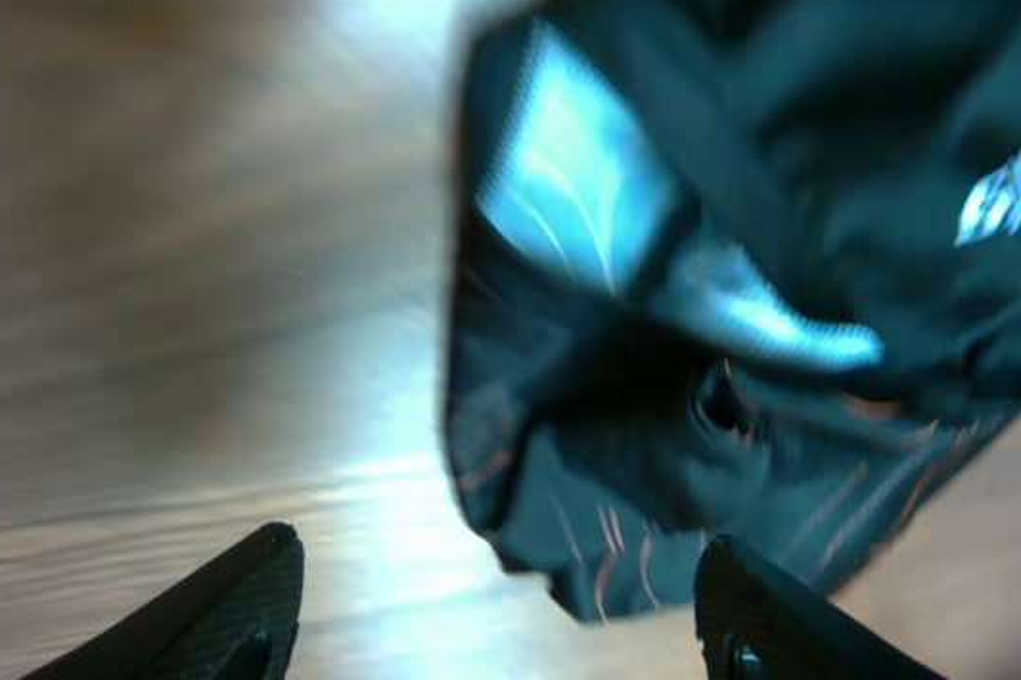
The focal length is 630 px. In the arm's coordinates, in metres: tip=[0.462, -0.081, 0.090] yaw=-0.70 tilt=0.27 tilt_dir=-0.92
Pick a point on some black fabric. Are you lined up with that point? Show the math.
Black fabric: at (832, 104)
Spot straight below the gripper: (413, 295)
Gap right in the image ≈ 0.117 m
Gap up in the image ≈ 0.050 m
Image right, in the arm's axes = (cos(yaw), sin(yaw)) = (cos(-0.70), sin(-0.70)) = (0.765, -0.644)
Image up, in the arm's axes = (-sin(yaw), cos(yaw)) = (0.644, 0.765)
Move = gap right * image right + gap up * image up = 0.117 * (0.765, -0.644) + 0.050 * (0.644, 0.765) = (0.122, -0.037) m
Goal = tip + move = (0.462, -0.081) + (0.122, -0.037) = (0.584, -0.118) m
Length of the move = sqrt(0.122^2 + (-0.037)^2) = 0.127 m
Lined up (within 0.02 m)? 0.127 >= 0.02, so no
